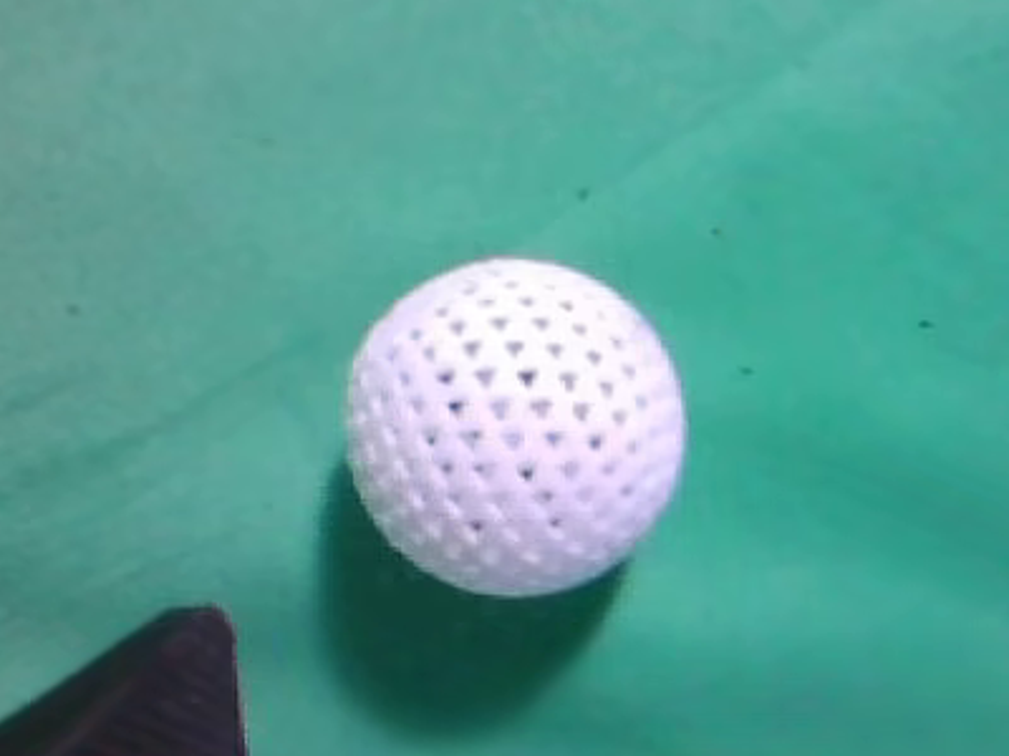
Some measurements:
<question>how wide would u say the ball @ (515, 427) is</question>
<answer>Something like 3.8 cm.</answer>
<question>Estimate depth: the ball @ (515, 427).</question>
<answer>It's roughly 12.9 cm from the lens.</answer>
